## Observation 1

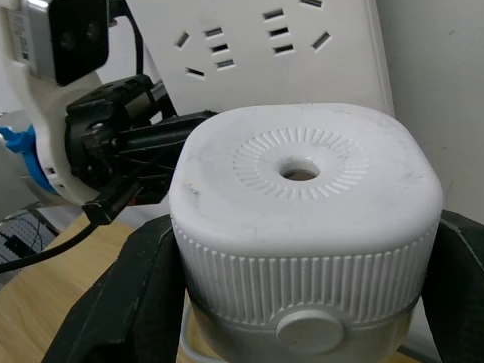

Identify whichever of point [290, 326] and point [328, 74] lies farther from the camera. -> Point [328, 74]
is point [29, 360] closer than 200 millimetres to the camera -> No
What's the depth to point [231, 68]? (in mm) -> Approx. 153 millimetres
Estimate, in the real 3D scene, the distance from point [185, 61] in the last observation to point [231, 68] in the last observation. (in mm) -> Approx. 21 millimetres
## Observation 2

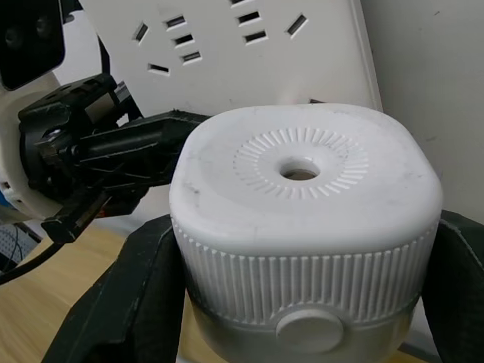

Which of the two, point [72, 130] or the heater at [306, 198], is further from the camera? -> Point [72, 130]
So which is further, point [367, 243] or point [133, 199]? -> Point [133, 199]
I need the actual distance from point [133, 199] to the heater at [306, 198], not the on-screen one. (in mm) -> Approx. 110 millimetres
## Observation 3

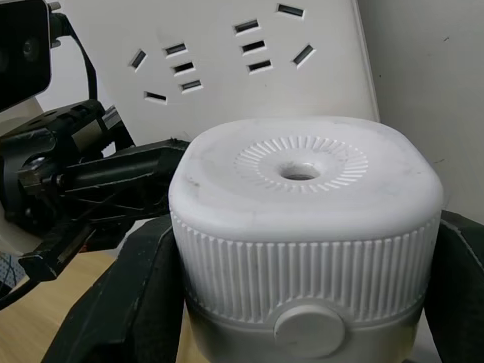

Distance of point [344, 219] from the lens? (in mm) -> Approx. 64 millimetres
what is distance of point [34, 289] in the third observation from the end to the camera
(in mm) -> Approx. 513 millimetres
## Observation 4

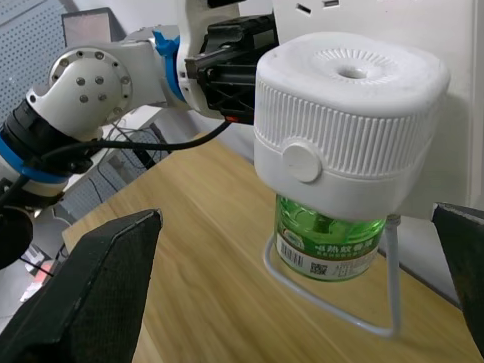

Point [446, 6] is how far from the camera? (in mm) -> Approx. 126 millimetres
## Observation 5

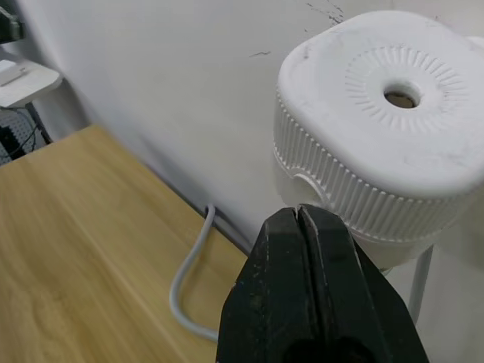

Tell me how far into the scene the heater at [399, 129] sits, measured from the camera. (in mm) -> Approx. 87 millimetres
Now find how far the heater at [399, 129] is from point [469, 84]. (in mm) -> Approx. 24 millimetres
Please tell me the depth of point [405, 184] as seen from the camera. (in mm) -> Approx. 79 millimetres
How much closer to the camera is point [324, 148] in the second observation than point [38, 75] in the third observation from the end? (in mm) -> 52 millimetres
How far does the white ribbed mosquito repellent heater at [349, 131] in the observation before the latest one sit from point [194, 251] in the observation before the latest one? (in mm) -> Approx. 412 millimetres
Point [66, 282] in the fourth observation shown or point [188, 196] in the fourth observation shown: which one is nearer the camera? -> Point [66, 282] in the fourth observation shown
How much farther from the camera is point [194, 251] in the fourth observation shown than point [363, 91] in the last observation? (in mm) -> 397 millimetres
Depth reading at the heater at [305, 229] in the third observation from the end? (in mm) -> Approx. 64 millimetres
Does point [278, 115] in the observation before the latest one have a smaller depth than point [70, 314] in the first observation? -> No
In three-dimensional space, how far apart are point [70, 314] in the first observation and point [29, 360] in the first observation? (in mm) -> Approx. 455 millimetres
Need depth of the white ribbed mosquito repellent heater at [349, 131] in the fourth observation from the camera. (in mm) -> Approx. 102 millimetres
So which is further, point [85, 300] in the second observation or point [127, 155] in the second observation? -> Point [127, 155] in the second observation
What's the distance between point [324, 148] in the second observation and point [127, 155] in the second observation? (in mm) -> Approx. 83 millimetres
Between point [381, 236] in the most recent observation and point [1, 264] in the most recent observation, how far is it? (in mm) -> Approx. 387 millimetres
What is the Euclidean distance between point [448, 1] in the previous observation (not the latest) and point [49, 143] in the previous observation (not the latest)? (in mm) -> Approx. 266 millimetres
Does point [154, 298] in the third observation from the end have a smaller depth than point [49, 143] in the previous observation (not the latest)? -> Yes
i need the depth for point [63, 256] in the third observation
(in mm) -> Approx. 135 millimetres
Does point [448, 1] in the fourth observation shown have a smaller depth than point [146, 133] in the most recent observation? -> Yes
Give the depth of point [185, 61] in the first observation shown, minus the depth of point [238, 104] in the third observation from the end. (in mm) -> 42 millimetres
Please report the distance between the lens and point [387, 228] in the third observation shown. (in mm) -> Approx. 64 millimetres
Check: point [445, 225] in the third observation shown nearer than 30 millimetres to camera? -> No
